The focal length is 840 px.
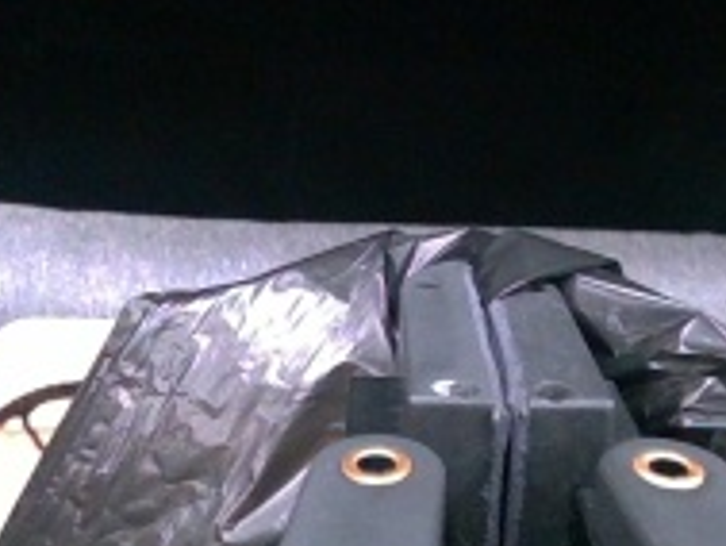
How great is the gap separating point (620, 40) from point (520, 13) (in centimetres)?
16.0

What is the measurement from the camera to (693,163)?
1.36 metres

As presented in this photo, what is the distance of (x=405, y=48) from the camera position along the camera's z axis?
1182mm

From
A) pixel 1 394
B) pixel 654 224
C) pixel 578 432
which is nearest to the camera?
pixel 578 432

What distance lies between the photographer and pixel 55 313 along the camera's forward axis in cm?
139.1

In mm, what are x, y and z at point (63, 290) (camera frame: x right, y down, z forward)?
(-505, 29, 1425)

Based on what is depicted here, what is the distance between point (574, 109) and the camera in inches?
50.19

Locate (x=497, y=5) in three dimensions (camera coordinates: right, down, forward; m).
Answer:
(0.187, -0.369, 1.147)

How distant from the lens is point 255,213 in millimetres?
1383

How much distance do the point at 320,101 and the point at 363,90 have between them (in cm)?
6.5

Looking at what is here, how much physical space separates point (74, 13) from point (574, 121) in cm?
74.0

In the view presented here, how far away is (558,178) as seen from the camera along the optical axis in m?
1.37

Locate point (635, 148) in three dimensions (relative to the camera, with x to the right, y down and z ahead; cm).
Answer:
(44.1, -20.1, 133.3)

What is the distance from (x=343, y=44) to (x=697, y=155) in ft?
2.02

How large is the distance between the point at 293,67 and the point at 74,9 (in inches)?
11.81

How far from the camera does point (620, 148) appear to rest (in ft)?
4.37

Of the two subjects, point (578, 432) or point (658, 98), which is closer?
point (578, 432)

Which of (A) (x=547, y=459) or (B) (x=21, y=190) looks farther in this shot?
(B) (x=21, y=190)

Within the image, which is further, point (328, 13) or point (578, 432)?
point (328, 13)

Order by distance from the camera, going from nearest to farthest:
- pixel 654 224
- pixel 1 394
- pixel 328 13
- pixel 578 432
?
pixel 578 432 → pixel 1 394 → pixel 328 13 → pixel 654 224

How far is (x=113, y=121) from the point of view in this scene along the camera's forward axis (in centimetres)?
123.9

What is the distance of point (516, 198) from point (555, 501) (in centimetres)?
134.2

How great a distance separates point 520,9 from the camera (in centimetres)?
115.3
